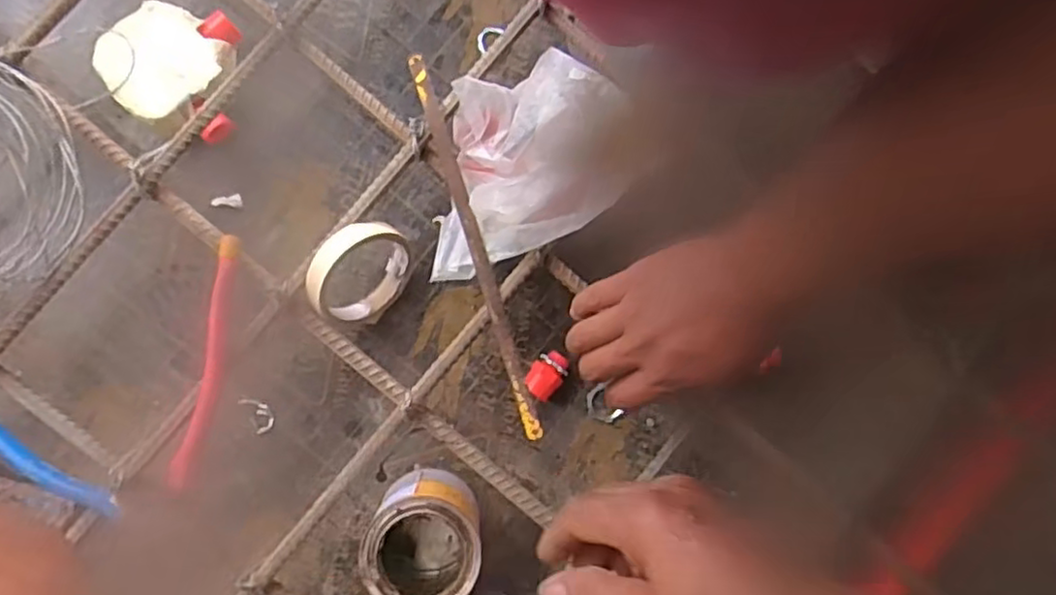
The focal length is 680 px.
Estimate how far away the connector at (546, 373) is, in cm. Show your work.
Edge pixels: (564, 355), (529, 393)
Real span ≈ 4.3 cm
Span in pixels = √((564 − 529)² + (393 − 355)²) = 52 px
Distance from the camera = focal length × real span ÷ span in pixels = 680 × 4.3 ÷ 52 = 56.2 cm
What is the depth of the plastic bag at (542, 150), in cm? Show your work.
Edge pixels: (613, 83), (431, 281)
Real span ≈ 19.8 cm
Span in pixels = √((613 − 431)² + (281 − 83)²) = 269 px
Distance from the camera = focal length × real span ÷ span in pixels = 680 × 19.8 ÷ 269 = 50.1 cm
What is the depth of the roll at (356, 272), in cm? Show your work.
Edge pixels: (306, 272), (410, 272)
Real span ≈ 8.3 cm
Span in pixels = 410 − 306 = 104 px
Distance from the camera = focal length × real span ÷ span in pixels = 680 × 8.3 ÷ 104 = 54.3 cm
